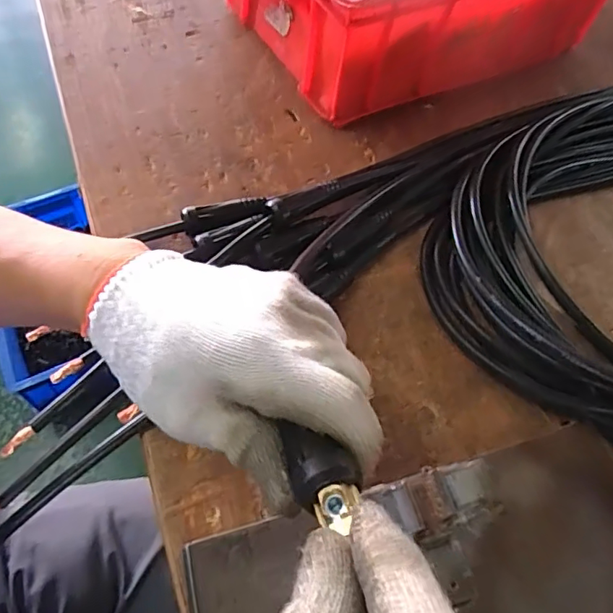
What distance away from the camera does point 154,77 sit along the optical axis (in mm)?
586

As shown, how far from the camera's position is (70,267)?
0.263 m

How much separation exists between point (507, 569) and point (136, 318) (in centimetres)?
28.0

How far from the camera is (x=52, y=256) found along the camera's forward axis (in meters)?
0.269

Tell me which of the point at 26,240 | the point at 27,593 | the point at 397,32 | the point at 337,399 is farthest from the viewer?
the point at 397,32

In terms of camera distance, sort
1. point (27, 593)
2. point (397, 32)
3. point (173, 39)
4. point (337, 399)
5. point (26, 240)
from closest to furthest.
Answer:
1. point (337, 399)
2. point (26, 240)
3. point (27, 593)
4. point (397, 32)
5. point (173, 39)

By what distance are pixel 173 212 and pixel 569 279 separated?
36.9 cm

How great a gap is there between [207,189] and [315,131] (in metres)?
0.143

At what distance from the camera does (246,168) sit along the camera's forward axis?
52.8 centimetres

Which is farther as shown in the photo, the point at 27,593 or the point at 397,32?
the point at 397,32

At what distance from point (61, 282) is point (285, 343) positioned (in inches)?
4.80

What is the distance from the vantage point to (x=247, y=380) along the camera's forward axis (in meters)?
0.221

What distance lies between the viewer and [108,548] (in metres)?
0.438

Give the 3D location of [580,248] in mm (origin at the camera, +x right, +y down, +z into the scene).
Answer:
(253, -57, 511)

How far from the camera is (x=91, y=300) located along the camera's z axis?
25.3 centimetres

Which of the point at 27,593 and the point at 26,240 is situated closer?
the point at 26,240

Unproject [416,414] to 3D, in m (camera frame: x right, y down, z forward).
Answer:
(0.081, 0.079, 0.418)

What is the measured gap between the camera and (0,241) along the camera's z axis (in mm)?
283

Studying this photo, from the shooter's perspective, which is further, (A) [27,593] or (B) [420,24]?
(B) [420,24]

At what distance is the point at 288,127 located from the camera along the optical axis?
22.14 inches

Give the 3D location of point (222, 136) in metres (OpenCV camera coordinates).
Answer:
(-0.091, -0.183, 0.545)

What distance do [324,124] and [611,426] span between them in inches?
14.84

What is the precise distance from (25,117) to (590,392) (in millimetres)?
1816
